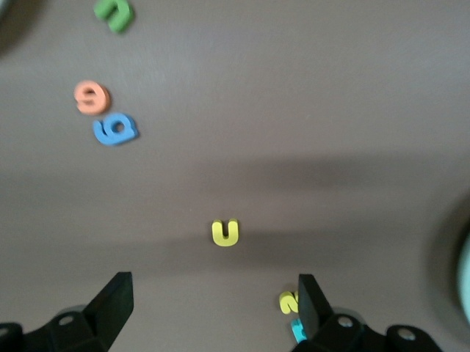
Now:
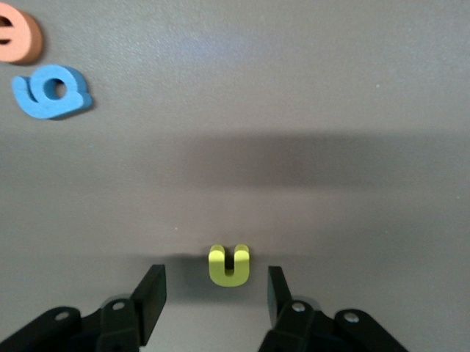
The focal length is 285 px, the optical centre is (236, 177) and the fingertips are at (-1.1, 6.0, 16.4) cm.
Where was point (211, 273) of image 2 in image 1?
[214, 237]
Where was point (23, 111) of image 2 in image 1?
[97, 140]
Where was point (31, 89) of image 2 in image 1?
[103, 128]
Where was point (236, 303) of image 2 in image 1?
[230, 259]
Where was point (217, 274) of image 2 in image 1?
[217, 238]
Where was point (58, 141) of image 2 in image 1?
[116, 158]
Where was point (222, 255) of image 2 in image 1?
[221, 225]
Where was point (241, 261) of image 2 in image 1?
[233, 228]
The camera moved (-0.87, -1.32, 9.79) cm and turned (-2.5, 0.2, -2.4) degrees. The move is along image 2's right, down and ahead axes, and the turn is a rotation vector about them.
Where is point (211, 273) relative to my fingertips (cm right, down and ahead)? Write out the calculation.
Same point in image 1: (214, 237)
Lens distortion: small
Corrected for the turn = (214, 237) rotated by (2.5, -0.2, 2.4) degrees = (211, 223)
Shift in y = 223 − 273 = -50 px
Pixels from centre = 223 − 177 = 46 px
Depth = (focal length × move down − pixels from centre × move ahead) ÷ shift = (285 × (-1.32) − 46 × 9.79) ÷ (-50) = (-376.2 − 450.34) ÷ (-50) = -826.54 ÷ (-50) = 16.5 cm
Right of the camera = (x − centre x) × depth ÷ focal length = (211 − 236) × 16.5 ÷ 285 = -1.4 cm
Down from the camera = (y − centre y) × depth ÷ focal length = (273 − 177) × 16.5 ÷ 285 = 5.6 cm
From the fingertips = (right, down, depth) − fingertips = (-1.4, 5.6, 16.5) − (-1.1, 6.0, 16.4) = (-0.3, -0.4, 0.1) cm
Would the fingertips close on that exact spot? yes
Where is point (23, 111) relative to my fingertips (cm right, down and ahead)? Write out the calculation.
Same point in image 1: (97, 140)
Lens distortion: small
Corrected for the turn = (97, 140) rotated by (2.5, -0.2, 2.4) degrees = (97, 121)
Shift in x = 97 − 23 = 74 px
Pixels from centre = 97 − 236 = -139 px
Depth = (focal length × move right − pixels from centre × move ahead) ÷ shift = (285 × (-0.87) − (-139) × 9.79) ÷ 74 = (-247.95 − (-1360.81)) ÷ 74 = 1112.86 ÷ 74 = 15.0 cm
Right of the camera ≈ -11.4 cm
Down from the camera ≈ -3.5 cm
From the fingertips = (right, down, depth) − fingertips = (-11.4, -3.5, 15.0) − (-1.1, 6.0, 16.4) = (-10.3, -9.5, -1.4) cm
Would the fingertips close on that exact spot? no
